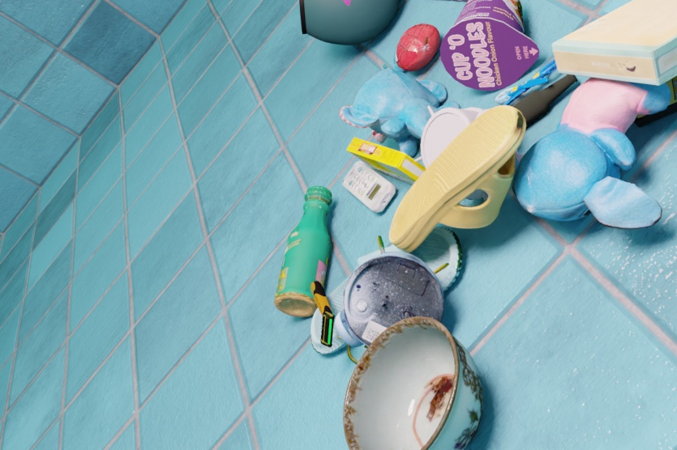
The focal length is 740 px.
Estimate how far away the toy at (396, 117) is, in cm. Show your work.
Endpoints: (425, 79), (375, 141)
Real size ≈ 11.9 cm
Apparent size = √((425 − 375)² + (141 − 79)²) = 80 px
Depth = focal length × real size ÷ apparent size = 740 × 11.9 ÷ 80 = 110.1 cm
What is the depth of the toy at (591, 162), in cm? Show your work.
Endpoints: (518, 201), (657, 201)
Real size ≈ 14.8 cm
Apparent size = 657 − 518 = 139 px
Depth = focal length × real size ÷ apparent size = 740 × 14.8 ÷ 139 = 78.8 cm
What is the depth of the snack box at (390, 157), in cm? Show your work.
Endpoints: (350, 142), (421, 174)
Real size ≈ 11.5 cm
Apparent size = √((421 − 350)² + (174 − 142)²) = 78 px
Depth = focal length × real size ÷ apparent size = 740 × 11.5 ÷ 78 = 109.1 cm
